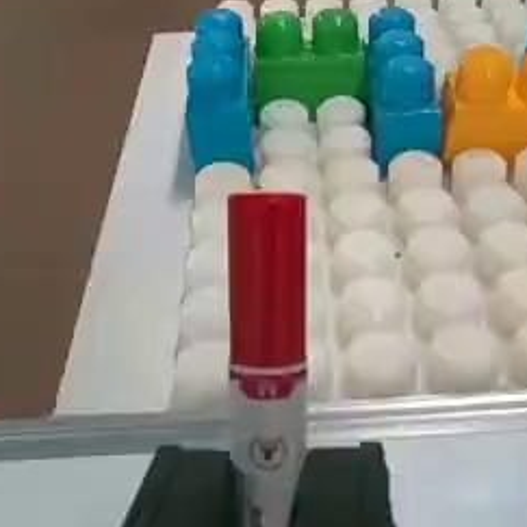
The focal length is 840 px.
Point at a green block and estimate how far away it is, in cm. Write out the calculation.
Position in the image: (313, 70)
Opposite edges: (256, 60), (363, 60)
Apparent size = 363 − 256 = 107 px
Real size ≈ 5.9 cm
Depth = focal length × real size / apparent size = 840 × 5.9 / 107 = 46.3 cm
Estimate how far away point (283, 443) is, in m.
0.132
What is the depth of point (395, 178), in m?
0.406
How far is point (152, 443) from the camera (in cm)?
28.9
